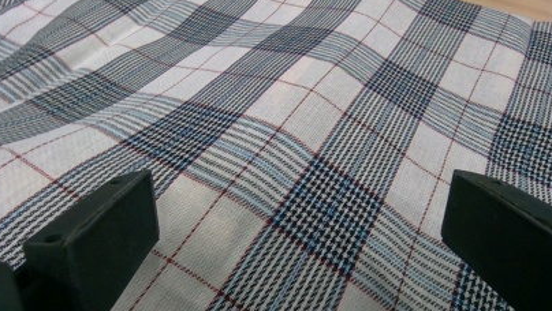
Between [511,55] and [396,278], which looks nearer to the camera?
[396,278]

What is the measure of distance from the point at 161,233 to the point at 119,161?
0.123ft

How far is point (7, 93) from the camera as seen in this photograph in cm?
16.3

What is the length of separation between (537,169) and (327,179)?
11.4 cm

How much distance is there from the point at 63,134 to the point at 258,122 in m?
0.084

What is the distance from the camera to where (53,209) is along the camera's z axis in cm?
10.2

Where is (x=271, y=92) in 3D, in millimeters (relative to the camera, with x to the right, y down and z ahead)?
(-2, -32, 149)

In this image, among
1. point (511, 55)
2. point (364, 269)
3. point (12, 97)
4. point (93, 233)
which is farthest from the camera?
point (511, 55)

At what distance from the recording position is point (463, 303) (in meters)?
0.108

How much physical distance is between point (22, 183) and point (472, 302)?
6.68 inches

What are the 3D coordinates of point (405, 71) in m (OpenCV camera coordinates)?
(0.080, -0.052, 0.184)

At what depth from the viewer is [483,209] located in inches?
2.93

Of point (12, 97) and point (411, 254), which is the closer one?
point (411, 254)

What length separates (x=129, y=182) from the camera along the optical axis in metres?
0.076

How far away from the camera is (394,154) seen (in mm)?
145

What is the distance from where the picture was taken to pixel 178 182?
113 millimetres

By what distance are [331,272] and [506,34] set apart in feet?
0.707

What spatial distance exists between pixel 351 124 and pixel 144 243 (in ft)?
0.349

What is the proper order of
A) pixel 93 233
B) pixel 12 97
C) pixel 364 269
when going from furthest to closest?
pixel 12 97, pixel 364 269, pixel 93 233

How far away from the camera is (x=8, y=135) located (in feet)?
0.427

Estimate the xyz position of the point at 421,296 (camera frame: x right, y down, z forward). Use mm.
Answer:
(53, 52, 108)

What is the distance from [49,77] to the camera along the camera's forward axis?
0.175m

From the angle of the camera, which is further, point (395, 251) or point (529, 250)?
point (395, 251)
